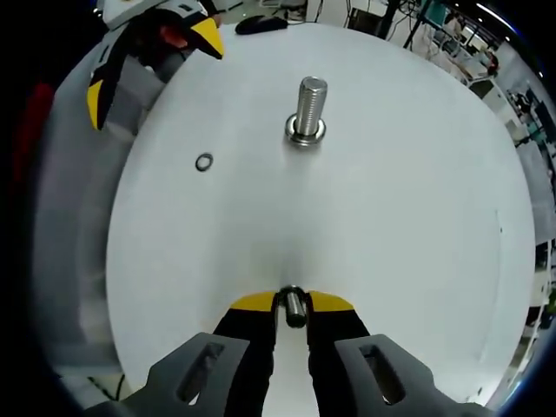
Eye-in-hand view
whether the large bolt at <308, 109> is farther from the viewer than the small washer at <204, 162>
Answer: No.
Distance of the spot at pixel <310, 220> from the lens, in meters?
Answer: 0.14 m.
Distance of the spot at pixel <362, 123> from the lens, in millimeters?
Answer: 169 mm.
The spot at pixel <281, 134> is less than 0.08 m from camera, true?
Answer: No.
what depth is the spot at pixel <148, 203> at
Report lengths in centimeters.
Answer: 15 cm.
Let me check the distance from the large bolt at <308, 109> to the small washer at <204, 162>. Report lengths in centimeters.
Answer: 10 cm.
